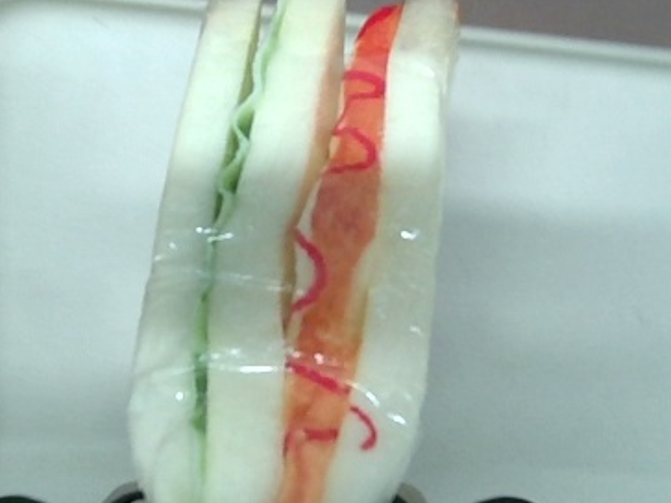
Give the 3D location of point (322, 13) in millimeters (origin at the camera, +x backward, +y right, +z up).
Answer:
(-130, -2, 44)

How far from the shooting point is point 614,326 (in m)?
0.30

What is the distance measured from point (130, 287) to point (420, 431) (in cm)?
13.2

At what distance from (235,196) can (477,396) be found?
0.683 feet

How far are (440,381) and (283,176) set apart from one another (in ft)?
0.65

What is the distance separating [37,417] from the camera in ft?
0.95

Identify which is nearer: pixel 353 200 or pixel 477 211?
pixel 353 200

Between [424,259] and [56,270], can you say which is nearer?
[424,259]

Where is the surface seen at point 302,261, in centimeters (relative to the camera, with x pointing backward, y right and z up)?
(-11.6, -0.5, -0.2)

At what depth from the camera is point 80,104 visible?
0.27 meters

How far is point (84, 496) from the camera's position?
298mm

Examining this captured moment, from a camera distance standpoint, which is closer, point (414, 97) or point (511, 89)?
point (414, 97)

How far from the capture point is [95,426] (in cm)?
29.2

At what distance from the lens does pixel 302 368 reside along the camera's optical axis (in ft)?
0.37

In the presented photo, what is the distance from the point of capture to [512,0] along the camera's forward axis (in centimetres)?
27.0

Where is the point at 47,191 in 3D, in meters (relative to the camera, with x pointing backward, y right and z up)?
(-0.272, -0.110, 0.023)

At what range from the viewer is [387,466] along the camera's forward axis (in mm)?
110

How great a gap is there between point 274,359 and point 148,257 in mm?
179

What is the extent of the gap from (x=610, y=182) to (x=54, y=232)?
0.22m

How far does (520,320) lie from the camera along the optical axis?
29.4 centimetres

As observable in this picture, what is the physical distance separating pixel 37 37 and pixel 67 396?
0.14 meters
